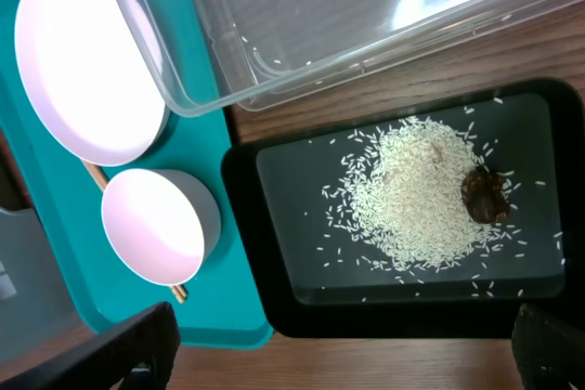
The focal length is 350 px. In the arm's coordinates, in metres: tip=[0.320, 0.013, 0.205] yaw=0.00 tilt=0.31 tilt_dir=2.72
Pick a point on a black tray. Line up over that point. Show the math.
Black tray: pixel (277, 169)
Where the gripper would land: (417, 163)
Error right in the image ≈ -0.127 m
Error up in the image ≈ -0.015 m
Image right, in the arm's axes = (cos(yaw), sin(yaw)) = (cos(0.00), sin(0.00)) = (1.000, 0.000)
Image up, in the arm's axes = (-sin(yaw), cos(yaw)) = (0.000, 1.000)
Move = error right × image right + error up × image up = -0.127 × (1.000, 0.000) + (-0.015) × (0.000, 1.000) = (-0.127, -0.015) m
New position = tip + move = (0.320, 0.013) + (-0.127, -0.015) = (0.193, -0.002) m
Length of the move = √((-0.127)² + (-0.015)²) = 0.128 m
Lined up before the move (within 0.02 m)? 0.128 ≥ 0.02, so no
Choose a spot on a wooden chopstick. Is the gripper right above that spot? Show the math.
Wooden chopstick: pixel (94, 171)
Where the gripper would land: (417, 163)
Error right in the image ≈ -0.355 m
Error up in the image ≈ -0.032 m
Image right, in the arm's axes = (cos(yaw), sin(yaw)) = (cos(0.00), sin(0.00)) = (1.000, 0.000)
Image up, in the arm's axes = (-sin(yaw), cos(yaw)) = (0.000, 1.000)
Move = error right × image right + error up × image up = -0.355 × (1.000, 0.000) + (-0.032) × (0.000, 1.000) = (-0.355, -0.032) m
New position = tip + move = (0.320, 0.013) + (-0.355, -0.032) = (-0.035, -0.019) m
Length of the move = √((-0.355)² + (-0.032)²) = 0.356 m
Lined up (within 0.02 m)? 0.356 ≥ 0.02, so no
